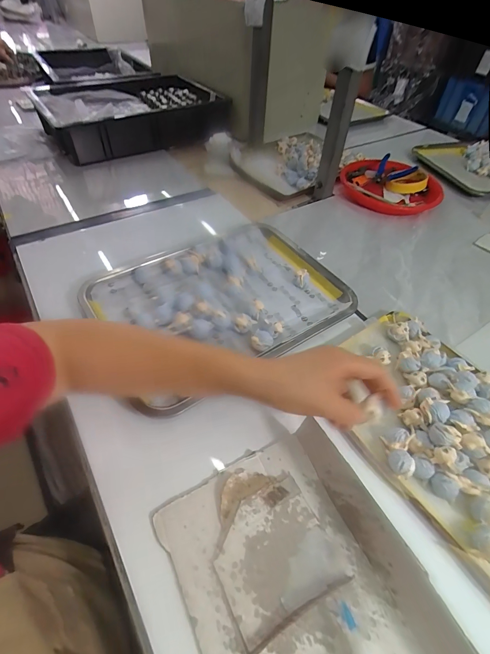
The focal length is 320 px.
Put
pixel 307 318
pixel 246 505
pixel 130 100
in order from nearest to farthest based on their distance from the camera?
1. pixel 246 505
2. pixel 307 318
3. pixel 130 100

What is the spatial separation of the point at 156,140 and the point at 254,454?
0.925m

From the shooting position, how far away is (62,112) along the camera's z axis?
719mm

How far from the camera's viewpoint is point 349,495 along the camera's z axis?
29.6 cm

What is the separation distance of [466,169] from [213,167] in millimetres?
678

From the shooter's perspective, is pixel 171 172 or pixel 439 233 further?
pixel 171 172

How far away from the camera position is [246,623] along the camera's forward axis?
0.254 metres

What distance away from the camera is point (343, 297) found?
496mm

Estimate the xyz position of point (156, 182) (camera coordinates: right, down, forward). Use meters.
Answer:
(-0.257, -0.420, 0.934)

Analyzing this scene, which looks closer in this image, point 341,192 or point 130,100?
point 341,192

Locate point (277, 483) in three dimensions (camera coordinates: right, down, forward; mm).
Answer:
(32, 157, 322)

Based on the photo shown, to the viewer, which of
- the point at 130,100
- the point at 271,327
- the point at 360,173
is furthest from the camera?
the point at 130,100

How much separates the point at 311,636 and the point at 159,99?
1.277 metres

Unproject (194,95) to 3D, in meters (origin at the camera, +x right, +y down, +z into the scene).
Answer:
(-0.161, -0.746, 1.032)

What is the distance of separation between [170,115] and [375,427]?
844 millimetres

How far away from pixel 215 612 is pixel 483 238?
77.1 centimetres

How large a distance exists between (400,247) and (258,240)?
27.7 cm

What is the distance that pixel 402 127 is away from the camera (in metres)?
1.124

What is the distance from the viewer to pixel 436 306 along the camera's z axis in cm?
52.3

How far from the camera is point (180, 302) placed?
0.447 m

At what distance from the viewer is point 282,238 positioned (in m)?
0.584

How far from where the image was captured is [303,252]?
0.562 metres

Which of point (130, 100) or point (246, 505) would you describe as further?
point (130, 100)
